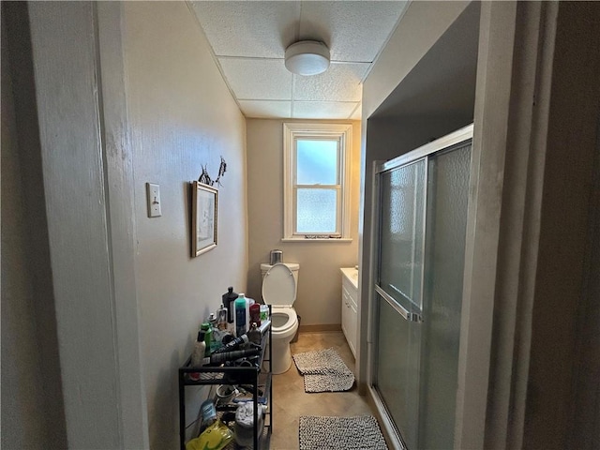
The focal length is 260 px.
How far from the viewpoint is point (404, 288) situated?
1.41 meters

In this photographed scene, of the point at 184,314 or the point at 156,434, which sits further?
the point at 184,314

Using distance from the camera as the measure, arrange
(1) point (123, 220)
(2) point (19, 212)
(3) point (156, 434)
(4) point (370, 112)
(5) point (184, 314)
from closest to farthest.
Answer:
(2) point (19, 212) → (1) point (123, 220) → (3) point (156, 434) → (5) point (184, 314) → (4) point (370, 112)

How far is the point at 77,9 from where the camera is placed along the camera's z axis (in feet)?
1.13

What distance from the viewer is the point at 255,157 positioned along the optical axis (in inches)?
105

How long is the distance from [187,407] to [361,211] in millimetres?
1526

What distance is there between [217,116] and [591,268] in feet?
5.87

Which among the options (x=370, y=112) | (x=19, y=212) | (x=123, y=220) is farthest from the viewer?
(x=370, y=112)

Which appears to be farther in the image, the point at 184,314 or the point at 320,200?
the point at 320,200

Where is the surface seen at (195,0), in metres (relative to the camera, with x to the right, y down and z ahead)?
(-0.46, -0.99, 1.12)

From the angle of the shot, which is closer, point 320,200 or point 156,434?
point 156,434

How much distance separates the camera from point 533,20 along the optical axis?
34 cm

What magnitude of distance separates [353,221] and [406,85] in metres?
1.65

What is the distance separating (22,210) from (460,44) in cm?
129

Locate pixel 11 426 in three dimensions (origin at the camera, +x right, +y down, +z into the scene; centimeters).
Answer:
(-36, 25, 32)

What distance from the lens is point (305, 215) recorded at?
2.83m

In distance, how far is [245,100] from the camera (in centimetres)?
221

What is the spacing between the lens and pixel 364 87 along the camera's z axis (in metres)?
1.84

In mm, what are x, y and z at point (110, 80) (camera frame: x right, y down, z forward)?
(-300, -229, 404)

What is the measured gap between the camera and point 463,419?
18.2 inches

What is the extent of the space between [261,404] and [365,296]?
3.17 ft

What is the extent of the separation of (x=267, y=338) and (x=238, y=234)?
0.95m

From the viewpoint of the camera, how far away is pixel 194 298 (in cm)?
126
